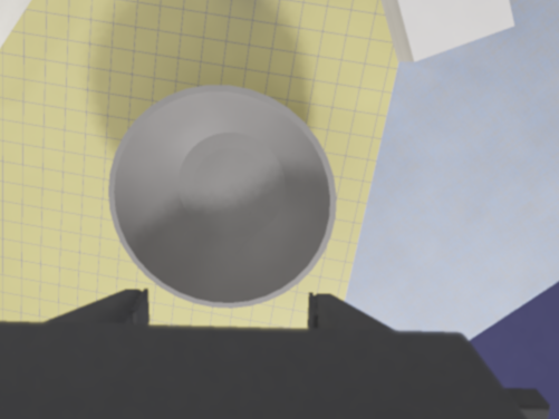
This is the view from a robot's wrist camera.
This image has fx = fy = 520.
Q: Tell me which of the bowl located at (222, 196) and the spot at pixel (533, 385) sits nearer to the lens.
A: the bowl located at (222, 196)
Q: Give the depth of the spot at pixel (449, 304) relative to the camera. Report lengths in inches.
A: 12.0 in
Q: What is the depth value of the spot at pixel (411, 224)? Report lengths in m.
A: 0.293 m
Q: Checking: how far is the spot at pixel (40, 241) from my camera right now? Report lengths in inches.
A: 12.1 in
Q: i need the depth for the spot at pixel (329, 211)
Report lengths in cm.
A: 25.0 cm
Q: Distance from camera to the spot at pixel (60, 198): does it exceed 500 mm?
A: no
